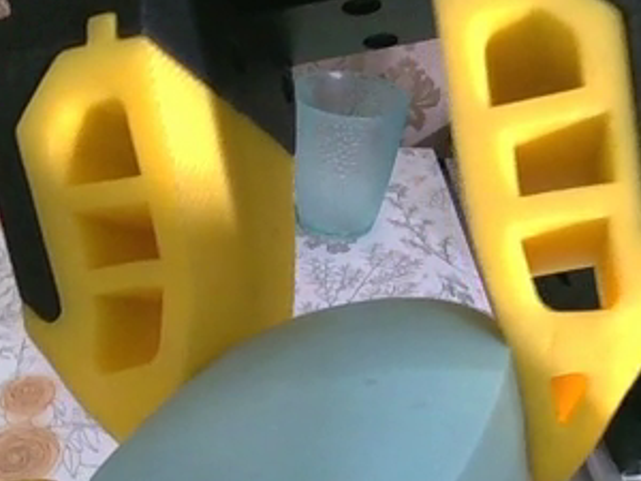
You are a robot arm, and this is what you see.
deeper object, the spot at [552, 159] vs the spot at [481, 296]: The spot at [481, 296].
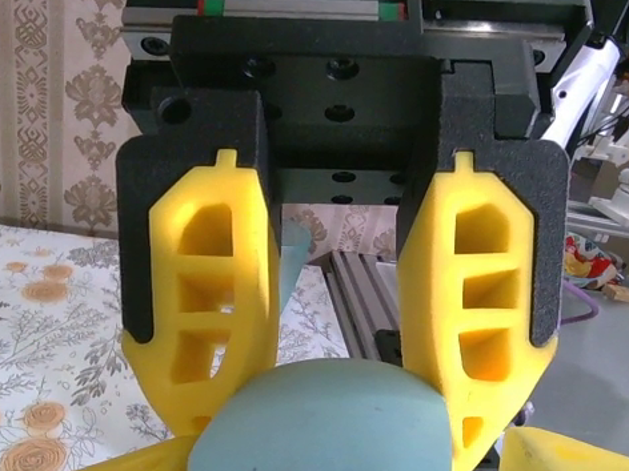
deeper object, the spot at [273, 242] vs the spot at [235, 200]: The spot at [273, 242].
